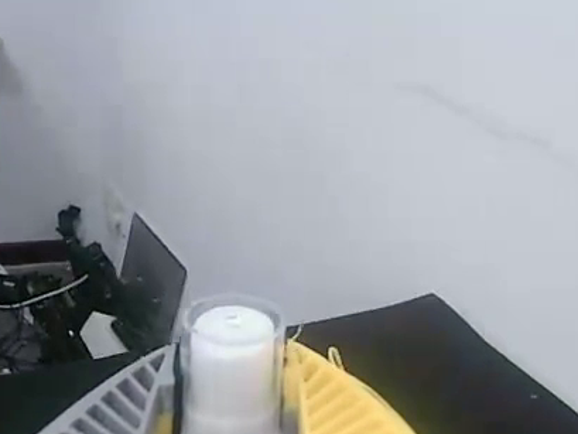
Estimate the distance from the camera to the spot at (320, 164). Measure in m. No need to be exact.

0.77 m

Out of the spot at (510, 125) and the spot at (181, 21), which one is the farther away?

The spot at (181, 21)

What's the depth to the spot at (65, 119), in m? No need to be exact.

1.28 m

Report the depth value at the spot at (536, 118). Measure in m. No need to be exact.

0.55 m

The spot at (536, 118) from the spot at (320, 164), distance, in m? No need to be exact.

0.27 m

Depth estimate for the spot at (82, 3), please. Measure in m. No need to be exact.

1.19 m

